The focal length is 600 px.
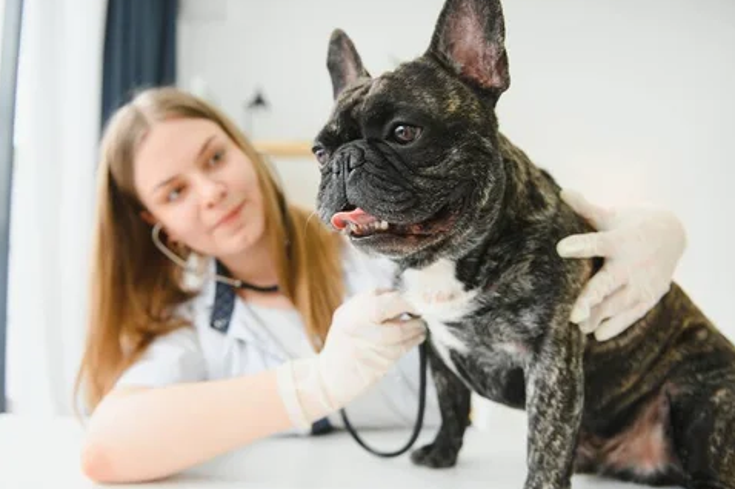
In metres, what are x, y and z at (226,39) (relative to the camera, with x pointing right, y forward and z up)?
(-0.17, 0.74, 0.25)

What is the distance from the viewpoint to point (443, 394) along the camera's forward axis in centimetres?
83

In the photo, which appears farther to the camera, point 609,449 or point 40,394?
point 40,394

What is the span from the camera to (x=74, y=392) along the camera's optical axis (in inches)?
37.4

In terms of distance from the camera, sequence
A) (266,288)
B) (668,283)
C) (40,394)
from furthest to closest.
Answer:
(266,288) > (40,394) > (668,283)

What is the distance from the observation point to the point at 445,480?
760mm

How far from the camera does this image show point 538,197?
625mm

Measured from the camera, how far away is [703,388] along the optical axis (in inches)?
27.0

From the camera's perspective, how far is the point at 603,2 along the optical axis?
57 cm

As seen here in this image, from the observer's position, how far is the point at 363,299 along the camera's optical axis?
752 mm

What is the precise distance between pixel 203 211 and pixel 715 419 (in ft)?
2.50

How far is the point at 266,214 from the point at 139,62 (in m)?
0.31

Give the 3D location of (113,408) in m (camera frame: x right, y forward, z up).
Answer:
(-0.36, 0.86, -0.24)

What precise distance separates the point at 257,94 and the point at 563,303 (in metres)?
0.48

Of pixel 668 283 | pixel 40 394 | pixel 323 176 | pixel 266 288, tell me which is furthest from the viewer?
pixel 266 288

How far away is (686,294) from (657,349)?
78 millimetres

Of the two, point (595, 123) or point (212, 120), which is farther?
point (212, 120)

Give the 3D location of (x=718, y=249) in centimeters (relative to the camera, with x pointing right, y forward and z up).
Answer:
(36, 61, -1)

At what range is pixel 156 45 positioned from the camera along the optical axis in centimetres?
84

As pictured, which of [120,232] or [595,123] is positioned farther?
[120,232]

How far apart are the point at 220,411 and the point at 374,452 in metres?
0.22

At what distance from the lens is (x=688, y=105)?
57 centimetres

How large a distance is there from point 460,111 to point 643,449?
1.60 ft
